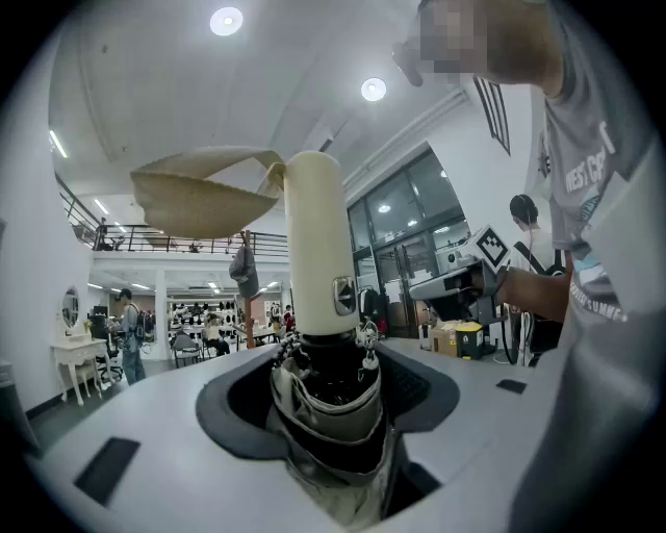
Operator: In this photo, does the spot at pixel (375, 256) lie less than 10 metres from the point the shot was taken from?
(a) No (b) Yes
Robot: b
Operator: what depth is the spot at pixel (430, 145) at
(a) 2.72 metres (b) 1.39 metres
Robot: a
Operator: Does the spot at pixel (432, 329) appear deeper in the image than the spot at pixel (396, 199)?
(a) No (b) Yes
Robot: a
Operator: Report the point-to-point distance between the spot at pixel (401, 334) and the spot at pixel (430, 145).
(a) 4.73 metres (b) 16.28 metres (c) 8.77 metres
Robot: a
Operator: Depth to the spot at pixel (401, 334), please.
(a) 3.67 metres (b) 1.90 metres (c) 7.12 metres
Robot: a
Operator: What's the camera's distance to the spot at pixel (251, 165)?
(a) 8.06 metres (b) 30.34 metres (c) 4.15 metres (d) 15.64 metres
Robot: c
